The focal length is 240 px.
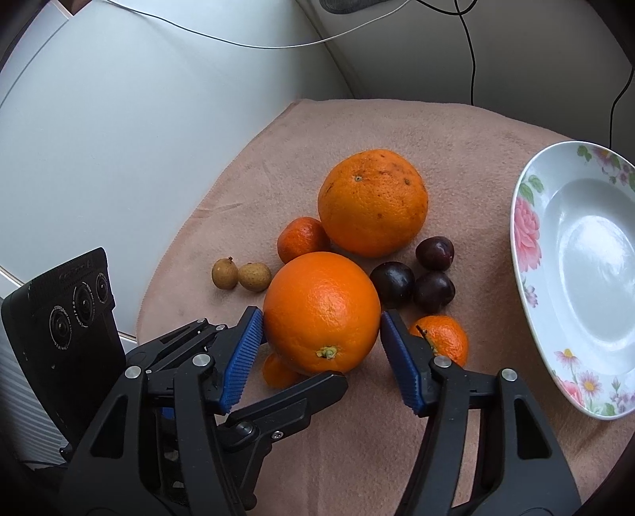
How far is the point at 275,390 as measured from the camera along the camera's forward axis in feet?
0.50

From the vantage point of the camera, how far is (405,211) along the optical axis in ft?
0.43

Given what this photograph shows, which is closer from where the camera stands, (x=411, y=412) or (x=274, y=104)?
(x=411, y=412)

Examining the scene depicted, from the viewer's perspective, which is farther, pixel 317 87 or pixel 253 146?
pixel 317 87

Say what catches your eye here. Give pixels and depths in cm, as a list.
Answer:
- white flowered plate [528, 238]: 9.6 cm
- big smooth orange [322, 312]: 10.0 cm
- tangerine [302, 238]: 17.1 cm

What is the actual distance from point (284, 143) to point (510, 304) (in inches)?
11.99

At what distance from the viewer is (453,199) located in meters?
0.16

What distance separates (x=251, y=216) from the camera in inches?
10.27

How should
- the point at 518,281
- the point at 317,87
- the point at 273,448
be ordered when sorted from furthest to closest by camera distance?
1. the point at 317,87
2. the point at 273,448
3. the point at 518,281

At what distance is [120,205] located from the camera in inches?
9.23

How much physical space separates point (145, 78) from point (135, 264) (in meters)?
0.26

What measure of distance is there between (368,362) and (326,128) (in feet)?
0.85

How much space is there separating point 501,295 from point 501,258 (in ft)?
0.08

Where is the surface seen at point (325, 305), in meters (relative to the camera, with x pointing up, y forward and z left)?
(-0.023, 0.101, -0.003)

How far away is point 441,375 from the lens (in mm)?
67

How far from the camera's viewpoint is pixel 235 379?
0.07 m

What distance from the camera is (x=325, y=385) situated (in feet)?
0.30

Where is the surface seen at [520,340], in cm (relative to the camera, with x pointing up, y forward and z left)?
(-5.0, 9.5, -11.2)
